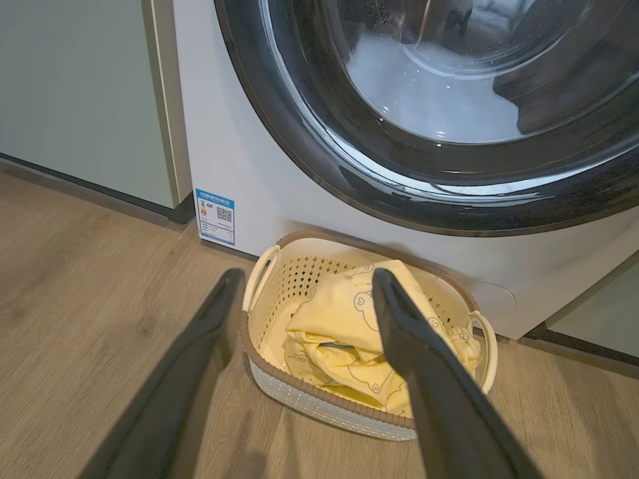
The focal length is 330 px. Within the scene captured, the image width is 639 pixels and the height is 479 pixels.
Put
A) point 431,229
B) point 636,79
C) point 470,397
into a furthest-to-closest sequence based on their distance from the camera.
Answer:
point 431,229 > point 636,79 > point 470,397

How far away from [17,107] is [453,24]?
0.64 metres

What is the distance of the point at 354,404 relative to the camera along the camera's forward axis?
1.118 feet

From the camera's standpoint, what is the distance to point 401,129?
358mm

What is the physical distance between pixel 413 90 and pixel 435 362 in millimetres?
334

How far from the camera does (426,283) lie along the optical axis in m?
0.49

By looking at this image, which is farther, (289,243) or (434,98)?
(289,243)

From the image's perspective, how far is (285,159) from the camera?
430 mm

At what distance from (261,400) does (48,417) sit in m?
0.28

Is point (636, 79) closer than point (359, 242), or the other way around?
point (636, 79)

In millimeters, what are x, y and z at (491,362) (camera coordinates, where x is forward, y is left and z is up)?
(377, -196, -141)

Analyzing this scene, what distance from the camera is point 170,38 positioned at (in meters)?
0.37

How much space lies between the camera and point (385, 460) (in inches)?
17.34

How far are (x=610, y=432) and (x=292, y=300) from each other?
560 mm

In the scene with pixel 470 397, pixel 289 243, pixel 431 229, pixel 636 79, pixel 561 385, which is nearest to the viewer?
pixel 470 397

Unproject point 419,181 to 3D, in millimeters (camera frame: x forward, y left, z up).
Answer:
(372, -113, 65)

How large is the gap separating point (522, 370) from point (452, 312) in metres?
0.22

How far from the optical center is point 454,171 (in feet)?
1.18

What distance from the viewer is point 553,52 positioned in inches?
11.39

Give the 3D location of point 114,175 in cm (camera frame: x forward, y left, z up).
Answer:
(54.4, 35.2, 10.9)

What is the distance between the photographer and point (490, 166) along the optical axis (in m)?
0.34

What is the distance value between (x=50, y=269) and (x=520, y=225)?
0.72 metres
